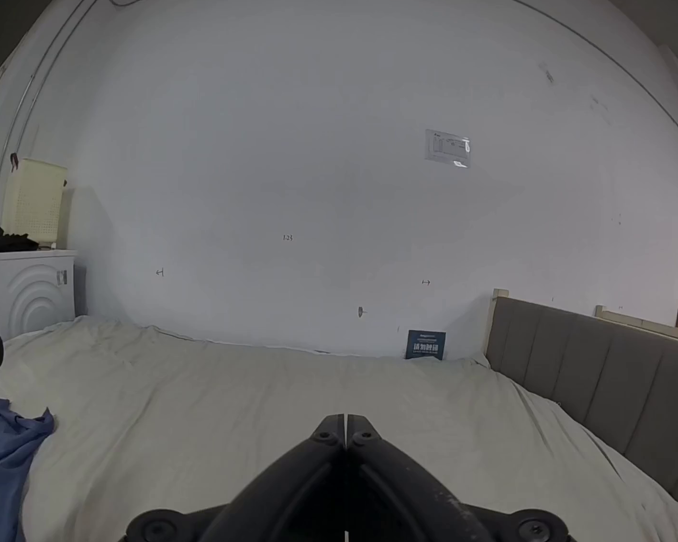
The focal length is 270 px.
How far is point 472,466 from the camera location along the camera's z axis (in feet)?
1.26

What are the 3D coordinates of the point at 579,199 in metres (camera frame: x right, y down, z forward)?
(1.371, -0.459, 1.133)

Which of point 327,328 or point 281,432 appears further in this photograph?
point 327,328

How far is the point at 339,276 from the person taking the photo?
3.802ft

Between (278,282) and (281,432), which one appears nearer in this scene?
(281,432)

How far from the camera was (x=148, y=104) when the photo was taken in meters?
1.15

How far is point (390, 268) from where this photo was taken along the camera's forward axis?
1.16 m

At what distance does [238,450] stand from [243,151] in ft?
3.90

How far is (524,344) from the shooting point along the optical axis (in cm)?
78.2

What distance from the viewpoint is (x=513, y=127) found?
1136 millimetres

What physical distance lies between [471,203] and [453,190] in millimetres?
104

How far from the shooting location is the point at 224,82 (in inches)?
45.04

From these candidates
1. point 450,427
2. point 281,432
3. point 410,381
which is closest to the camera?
point 281,432

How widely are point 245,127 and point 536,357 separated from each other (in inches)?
59.77

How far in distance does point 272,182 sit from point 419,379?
100.2 centimetres

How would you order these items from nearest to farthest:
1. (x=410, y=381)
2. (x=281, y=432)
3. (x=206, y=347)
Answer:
(x=281, y=432), (x=410, y=381), (x=206, y=347)

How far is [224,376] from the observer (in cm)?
73.2

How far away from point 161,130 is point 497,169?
174.7cm

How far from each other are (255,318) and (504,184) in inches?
53.07

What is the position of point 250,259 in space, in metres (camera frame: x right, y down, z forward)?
(-0.389, -0.055, 1.162)

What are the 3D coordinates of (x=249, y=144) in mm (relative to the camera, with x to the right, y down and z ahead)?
(-420, -596, 1154)

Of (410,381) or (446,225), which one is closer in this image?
(410,381)

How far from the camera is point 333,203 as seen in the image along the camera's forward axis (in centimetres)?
115.6
